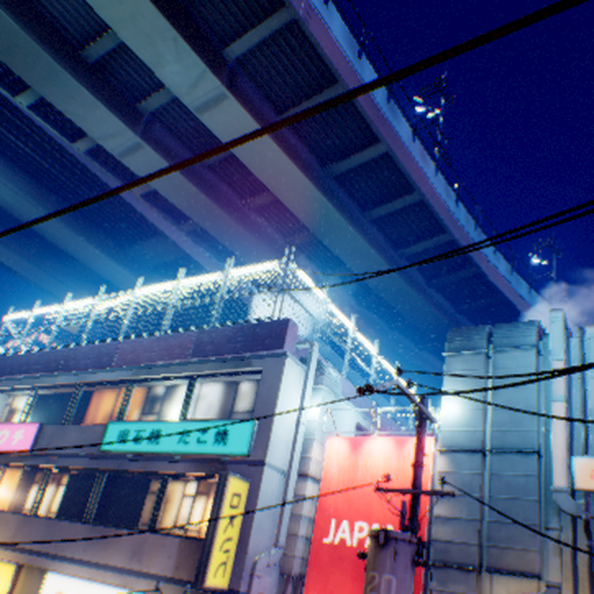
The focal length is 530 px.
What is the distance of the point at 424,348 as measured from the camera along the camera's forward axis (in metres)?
40.1

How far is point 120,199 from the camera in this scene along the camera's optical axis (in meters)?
33.9

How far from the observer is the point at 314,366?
14.8 meters

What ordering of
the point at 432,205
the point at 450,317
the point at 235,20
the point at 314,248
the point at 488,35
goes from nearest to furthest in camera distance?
the point at 488,35 → the point at 235,20 → the point at 432,205 → the point at 314,248 → the point at 450,317

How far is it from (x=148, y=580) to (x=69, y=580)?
317 centimetres

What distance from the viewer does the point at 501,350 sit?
12.4 metres

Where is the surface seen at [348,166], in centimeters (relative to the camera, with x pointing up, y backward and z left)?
(598, -2563, -248)

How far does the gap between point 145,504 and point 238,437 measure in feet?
13.2

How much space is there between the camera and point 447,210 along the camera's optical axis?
93.7ft

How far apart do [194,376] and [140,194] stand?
1785 cm

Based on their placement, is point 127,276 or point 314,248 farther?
point 127,276

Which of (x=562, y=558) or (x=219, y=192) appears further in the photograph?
(x=219, y=192)

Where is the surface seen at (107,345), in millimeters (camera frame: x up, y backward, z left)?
(-1808, -18685, 6676)

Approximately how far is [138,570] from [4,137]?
26555mm

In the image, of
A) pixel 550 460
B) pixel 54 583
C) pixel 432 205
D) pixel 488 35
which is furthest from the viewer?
pixel 432 205

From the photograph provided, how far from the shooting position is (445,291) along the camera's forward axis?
33.6 metres

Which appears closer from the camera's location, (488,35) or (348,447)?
(488,35)

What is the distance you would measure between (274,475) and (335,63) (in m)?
16.3

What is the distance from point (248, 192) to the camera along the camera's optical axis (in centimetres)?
2882

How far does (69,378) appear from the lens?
18.9m

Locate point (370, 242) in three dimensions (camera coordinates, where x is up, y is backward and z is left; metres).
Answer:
(2.78, -28.53, -3.95)

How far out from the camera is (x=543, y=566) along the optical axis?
9.81 m

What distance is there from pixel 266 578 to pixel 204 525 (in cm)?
230
